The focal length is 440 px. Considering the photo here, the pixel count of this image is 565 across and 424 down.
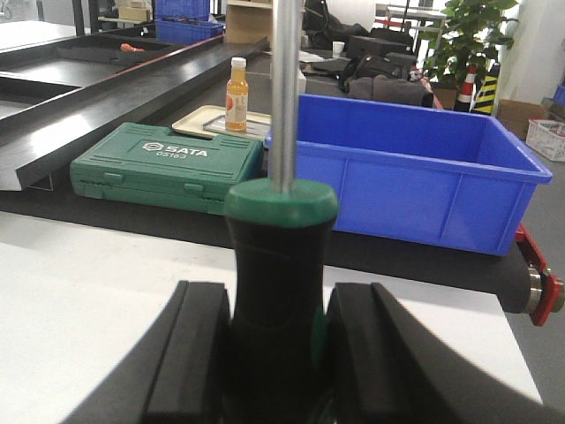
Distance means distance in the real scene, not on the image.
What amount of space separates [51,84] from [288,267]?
191.2 centimetres

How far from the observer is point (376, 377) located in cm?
8.2

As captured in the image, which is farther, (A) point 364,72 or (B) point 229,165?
(A) point 364,72

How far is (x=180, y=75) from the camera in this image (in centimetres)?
174.8

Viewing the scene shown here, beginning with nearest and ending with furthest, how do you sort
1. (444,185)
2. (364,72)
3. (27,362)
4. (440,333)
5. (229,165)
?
(27,362) → (440,333) → (444,185) → (229,165) → (364,72)

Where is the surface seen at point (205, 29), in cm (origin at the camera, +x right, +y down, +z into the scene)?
(-50.9, -113.3, 296.2)

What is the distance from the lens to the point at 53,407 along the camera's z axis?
502 millimetres

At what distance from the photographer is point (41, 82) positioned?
67.89 inches

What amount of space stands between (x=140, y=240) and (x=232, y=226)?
2.465 ft

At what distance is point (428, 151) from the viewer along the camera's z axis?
103.4cm

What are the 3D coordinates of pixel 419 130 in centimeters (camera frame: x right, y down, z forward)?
(32.3, -15.6, 101.7)

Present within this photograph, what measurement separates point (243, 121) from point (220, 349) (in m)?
1.198

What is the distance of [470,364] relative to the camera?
0.083 metres

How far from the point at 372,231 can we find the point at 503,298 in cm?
24.3

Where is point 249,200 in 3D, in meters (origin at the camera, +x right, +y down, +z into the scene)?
(-0.007, 0.001, 0.090)

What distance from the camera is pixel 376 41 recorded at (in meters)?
2.346

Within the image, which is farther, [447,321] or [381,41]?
[381,41]

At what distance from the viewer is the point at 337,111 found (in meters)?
1.030

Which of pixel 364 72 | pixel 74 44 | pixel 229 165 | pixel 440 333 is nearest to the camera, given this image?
pixel 440 333

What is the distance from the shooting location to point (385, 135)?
40.76 inches

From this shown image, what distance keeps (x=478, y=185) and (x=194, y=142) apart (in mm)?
575

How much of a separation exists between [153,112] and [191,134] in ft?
0.401

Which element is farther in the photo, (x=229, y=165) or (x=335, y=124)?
(x=335, y=124)
